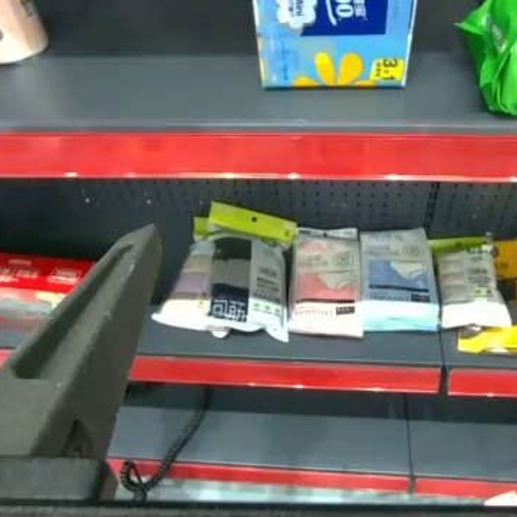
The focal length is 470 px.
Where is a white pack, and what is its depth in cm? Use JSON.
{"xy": [326, 249], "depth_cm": 82.4}
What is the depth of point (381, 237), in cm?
82.7
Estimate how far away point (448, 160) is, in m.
0.40
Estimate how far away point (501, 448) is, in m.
1.06
